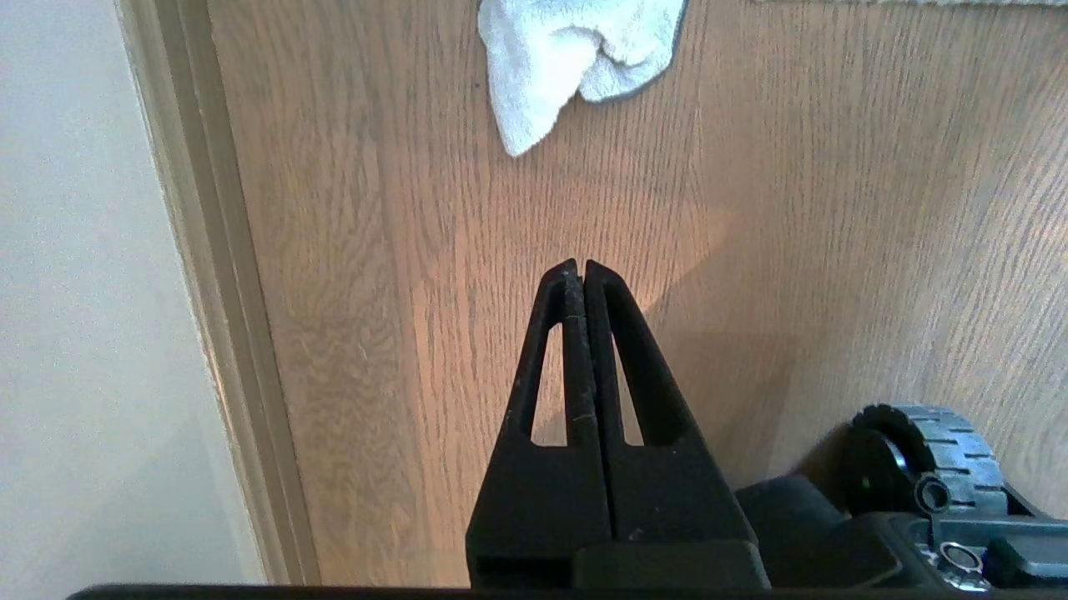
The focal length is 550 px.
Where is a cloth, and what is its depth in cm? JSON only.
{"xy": [576, 62], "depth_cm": 36.6}
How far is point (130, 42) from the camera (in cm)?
34.6
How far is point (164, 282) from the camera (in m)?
0.394
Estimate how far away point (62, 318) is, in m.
0.309
